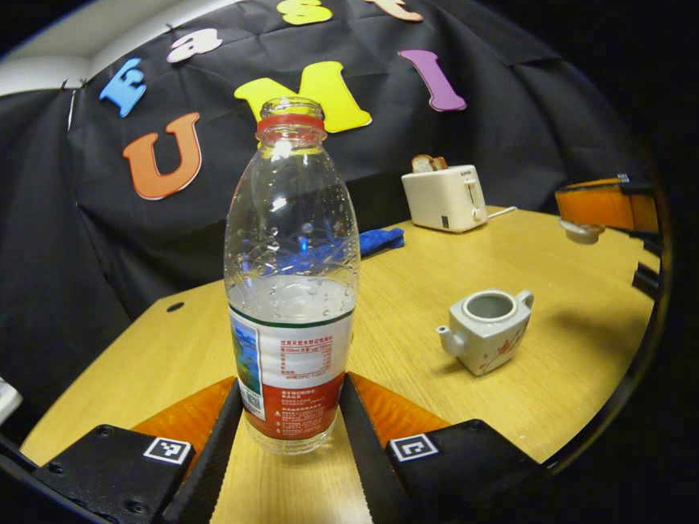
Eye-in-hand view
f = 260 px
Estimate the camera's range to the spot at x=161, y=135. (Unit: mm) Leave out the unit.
528

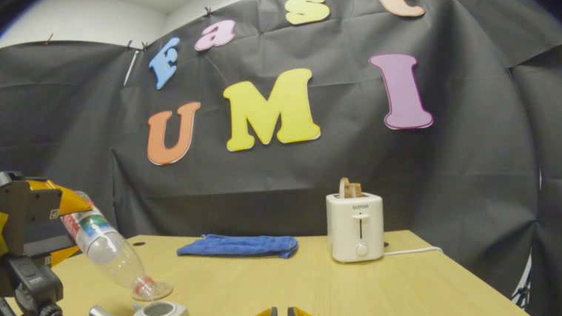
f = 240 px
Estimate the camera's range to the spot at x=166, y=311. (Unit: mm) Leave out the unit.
208

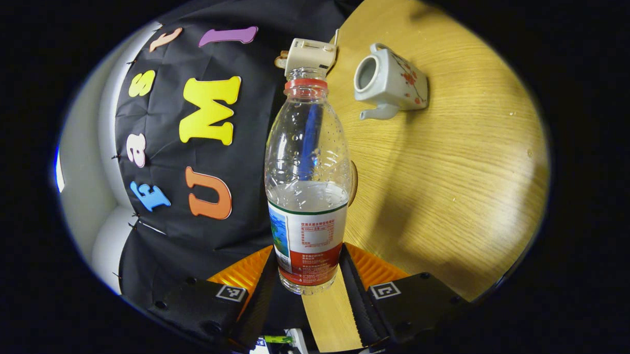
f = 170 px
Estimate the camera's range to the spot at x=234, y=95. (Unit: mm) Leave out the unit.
526

